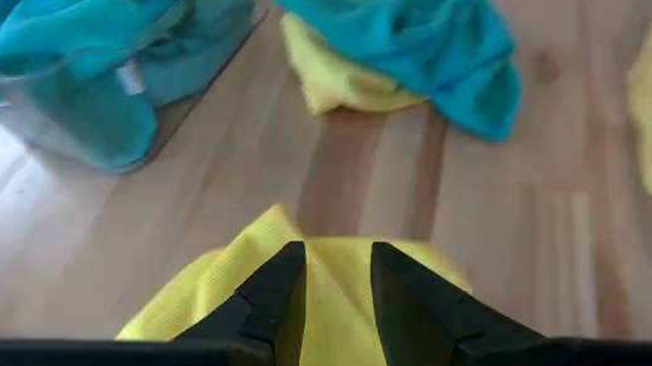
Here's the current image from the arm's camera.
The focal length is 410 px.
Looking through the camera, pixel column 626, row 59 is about 0.312 m away.
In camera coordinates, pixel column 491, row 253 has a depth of 0.237 m.
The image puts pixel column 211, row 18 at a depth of 0.314 m.
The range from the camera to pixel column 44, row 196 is 0.282 m.
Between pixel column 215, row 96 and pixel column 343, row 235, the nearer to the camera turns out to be pixel column 343, row 235.
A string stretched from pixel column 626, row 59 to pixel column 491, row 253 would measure 0.199 m.
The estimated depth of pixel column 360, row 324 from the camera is 0.202 m.
